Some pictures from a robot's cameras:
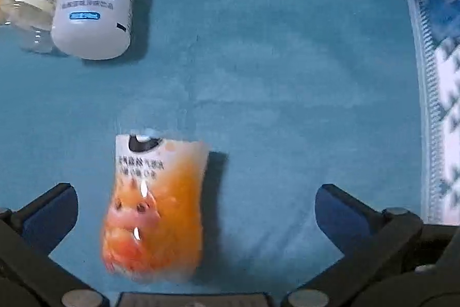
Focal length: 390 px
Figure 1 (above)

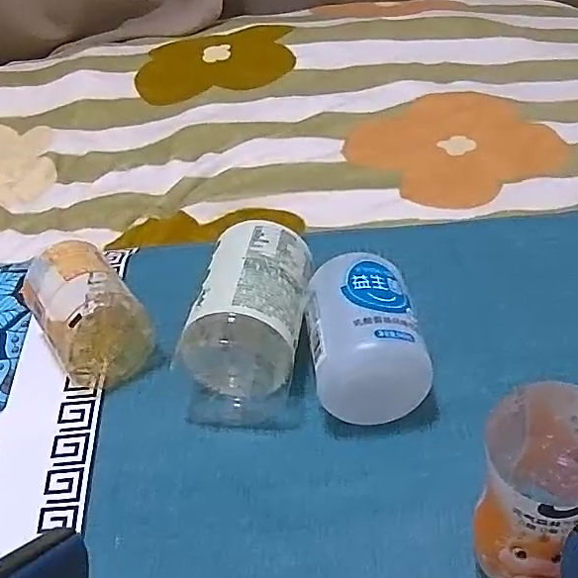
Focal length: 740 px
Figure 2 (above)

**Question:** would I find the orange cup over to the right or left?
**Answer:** right

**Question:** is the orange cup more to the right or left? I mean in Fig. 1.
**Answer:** left

